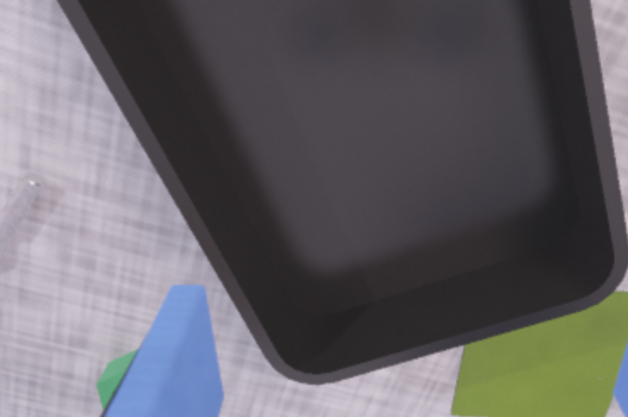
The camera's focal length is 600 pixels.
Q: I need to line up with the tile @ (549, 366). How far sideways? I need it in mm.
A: 82 right
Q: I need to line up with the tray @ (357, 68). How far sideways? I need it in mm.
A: 13 left
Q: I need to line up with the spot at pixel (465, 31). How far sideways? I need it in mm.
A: 27 right
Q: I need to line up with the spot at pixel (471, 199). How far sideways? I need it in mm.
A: 35 right
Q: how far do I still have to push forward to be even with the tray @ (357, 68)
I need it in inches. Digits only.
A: 5.9
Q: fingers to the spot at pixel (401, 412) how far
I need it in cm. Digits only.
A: 22.5
